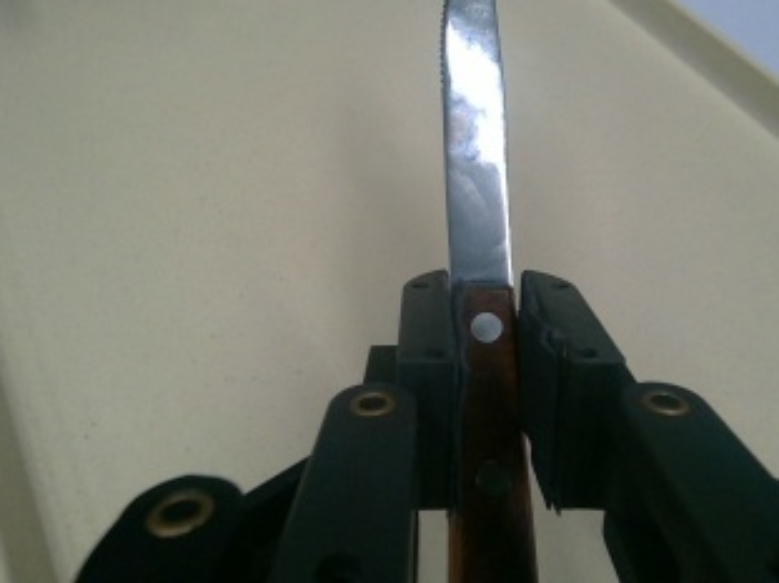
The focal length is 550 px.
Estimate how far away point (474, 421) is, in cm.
8.5
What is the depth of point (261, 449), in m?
0.14
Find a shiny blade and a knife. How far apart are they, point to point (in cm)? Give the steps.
Shiny blade: pixel (472, 86), depth ≈ 10.3 cm
Knife: pixel (492, 531), depth ≈ 8.0 cm
Offset in the image plane ≈ 7.4 cm
Depth offset = 10.3 − 8.0 = 2.3 cm
Total distance = √(offset in the image plane² + depth offset²) = √(7.4² + 2.3²) = 7.7 cm
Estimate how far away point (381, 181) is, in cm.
17.9
